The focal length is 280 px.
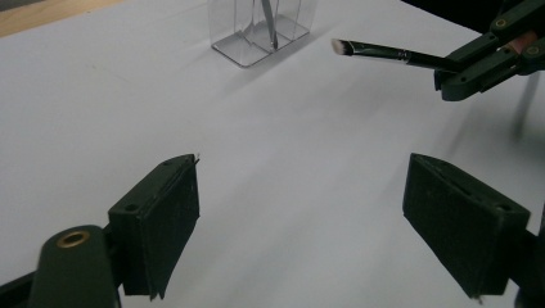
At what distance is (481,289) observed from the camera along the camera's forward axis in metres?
0.066

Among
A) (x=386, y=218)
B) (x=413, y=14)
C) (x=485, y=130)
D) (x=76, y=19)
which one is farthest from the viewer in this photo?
(x=413, y=14)

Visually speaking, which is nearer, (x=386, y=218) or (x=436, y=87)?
(x=436, y=87)

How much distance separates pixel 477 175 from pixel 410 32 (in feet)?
0.808

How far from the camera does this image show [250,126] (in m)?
0.256

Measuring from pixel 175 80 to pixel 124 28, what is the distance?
0.111 metres

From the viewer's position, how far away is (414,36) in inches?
15.60

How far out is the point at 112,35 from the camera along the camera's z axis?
31.1 centimetres

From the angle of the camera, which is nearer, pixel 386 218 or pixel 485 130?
pixel 386 218

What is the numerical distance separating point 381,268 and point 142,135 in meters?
0.213

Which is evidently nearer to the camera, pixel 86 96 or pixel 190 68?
pixel 86 96

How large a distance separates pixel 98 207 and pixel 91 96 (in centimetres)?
11.6

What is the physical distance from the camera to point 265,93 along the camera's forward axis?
28.5 centimetres

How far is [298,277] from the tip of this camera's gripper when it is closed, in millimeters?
101

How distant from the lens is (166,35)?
1.062ft

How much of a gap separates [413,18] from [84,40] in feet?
1.477

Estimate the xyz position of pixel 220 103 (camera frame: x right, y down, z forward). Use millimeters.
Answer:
(-51, -49, 268)

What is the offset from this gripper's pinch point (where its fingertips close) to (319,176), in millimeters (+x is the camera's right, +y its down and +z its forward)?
(29, 11, 118)

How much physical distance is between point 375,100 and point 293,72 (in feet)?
0.310

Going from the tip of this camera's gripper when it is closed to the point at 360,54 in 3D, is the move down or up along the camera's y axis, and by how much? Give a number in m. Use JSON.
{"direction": "up", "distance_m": 0.056}

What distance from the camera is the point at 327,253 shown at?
0.194 m

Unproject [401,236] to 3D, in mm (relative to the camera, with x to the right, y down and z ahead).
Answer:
(96, 62, 208)

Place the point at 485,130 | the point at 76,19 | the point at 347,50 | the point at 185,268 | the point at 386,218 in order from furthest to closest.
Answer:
the point at 76,19 > the point at 485,130 > the point at 386,218 > the point at 185,268 > the point at 347,50

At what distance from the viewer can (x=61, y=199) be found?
0.193m

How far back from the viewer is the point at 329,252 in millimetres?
195

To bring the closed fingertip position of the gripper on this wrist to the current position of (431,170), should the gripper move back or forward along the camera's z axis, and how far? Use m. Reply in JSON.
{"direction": "back", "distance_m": 0.031}

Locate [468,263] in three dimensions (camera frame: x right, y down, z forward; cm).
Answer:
(4.9, 2.7, 6.9)
